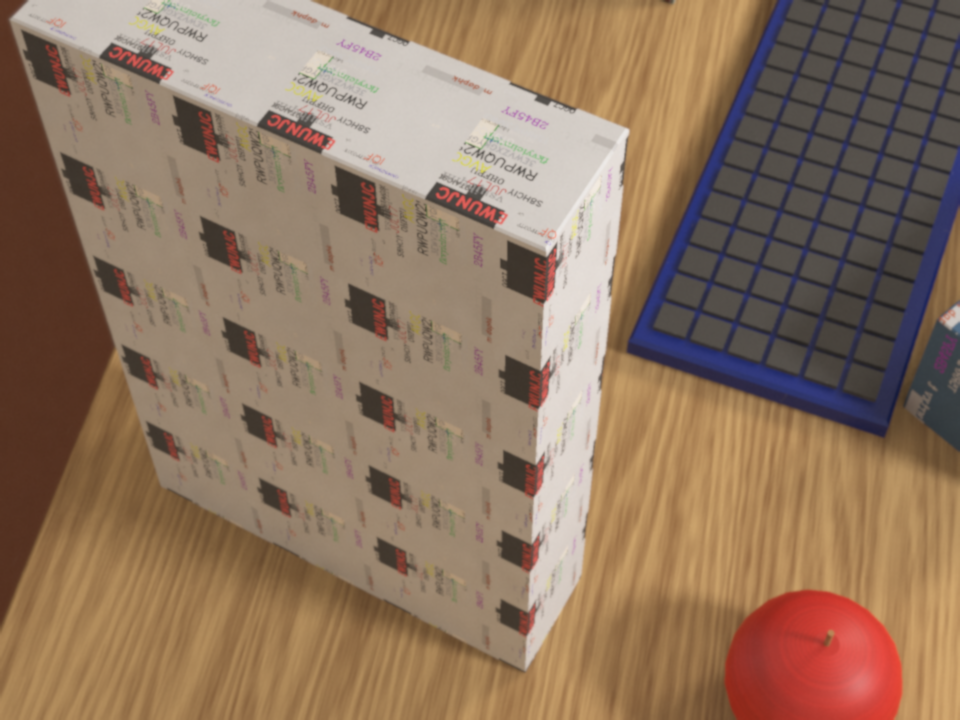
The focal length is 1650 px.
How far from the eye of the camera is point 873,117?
881 mm

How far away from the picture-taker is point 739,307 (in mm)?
815

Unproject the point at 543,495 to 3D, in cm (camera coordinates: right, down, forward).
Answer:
(2.3, 5.0, 60.5)

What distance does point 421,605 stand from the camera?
0.722 m

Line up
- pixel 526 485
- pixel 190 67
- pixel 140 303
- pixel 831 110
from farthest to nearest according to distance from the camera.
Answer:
1. pixel 831 110
2. pixel 140 303
3. pixel 526 485
4. pixel 190 67

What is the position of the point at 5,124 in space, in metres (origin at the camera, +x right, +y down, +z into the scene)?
(-0.590, -0.293, 2.059)

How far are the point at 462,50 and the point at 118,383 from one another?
0.916 ft

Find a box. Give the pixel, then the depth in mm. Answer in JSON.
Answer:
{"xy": [346, 290], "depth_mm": 548}

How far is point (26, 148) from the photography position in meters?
2.037

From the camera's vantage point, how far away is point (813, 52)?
2.983 feet

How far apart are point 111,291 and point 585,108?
1.155ft

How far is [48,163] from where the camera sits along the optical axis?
202.3 centimetres

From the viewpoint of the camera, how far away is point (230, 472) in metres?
0.718

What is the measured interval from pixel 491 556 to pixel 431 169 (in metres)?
0.207

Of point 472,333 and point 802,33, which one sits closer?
point 472,333

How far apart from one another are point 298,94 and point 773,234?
1.284 feet

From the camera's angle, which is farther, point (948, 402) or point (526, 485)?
point (948, 402)

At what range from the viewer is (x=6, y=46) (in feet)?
7.003
